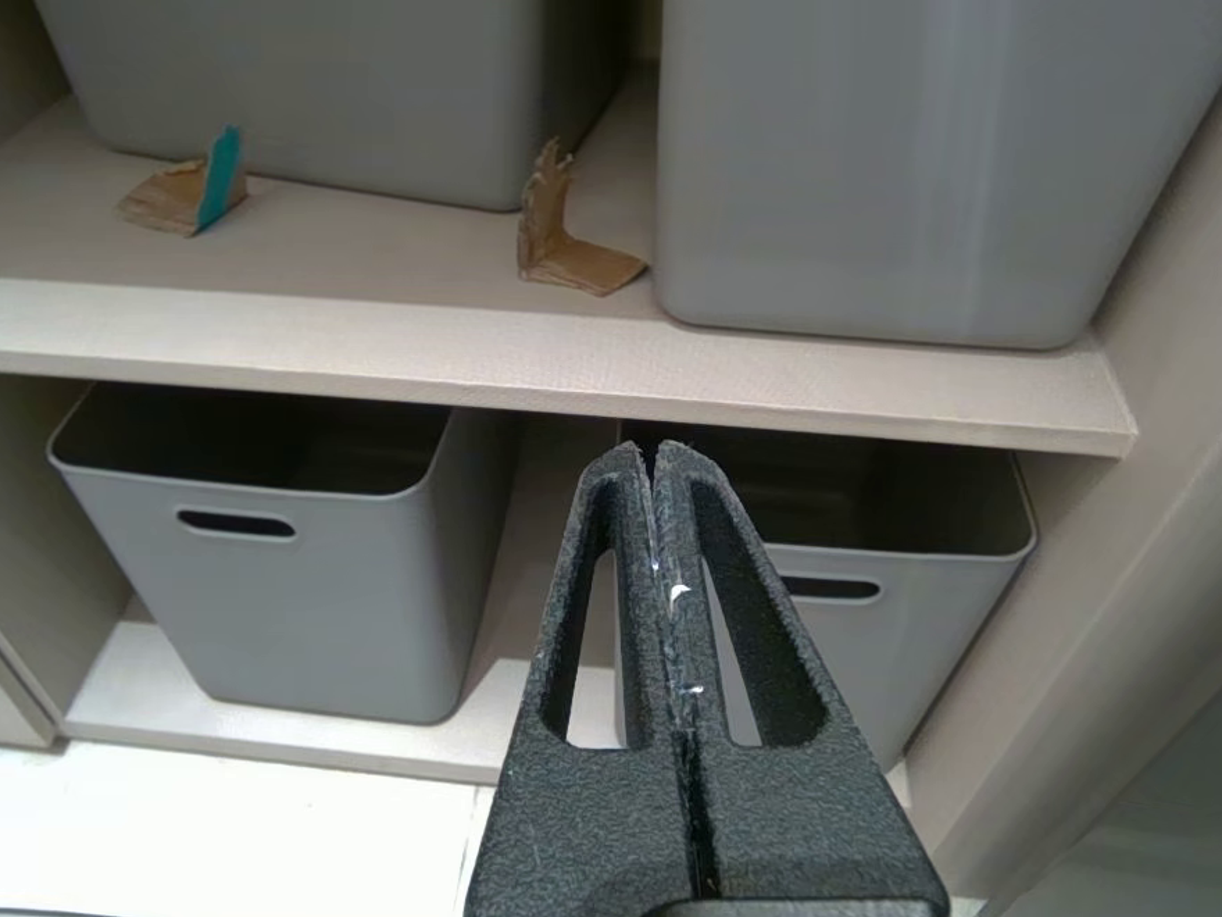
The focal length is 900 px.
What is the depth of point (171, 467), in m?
0.687
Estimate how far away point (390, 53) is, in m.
0.508
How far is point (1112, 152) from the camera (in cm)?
38.5
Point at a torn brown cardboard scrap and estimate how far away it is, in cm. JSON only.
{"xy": [568, 261], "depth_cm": 53.2}
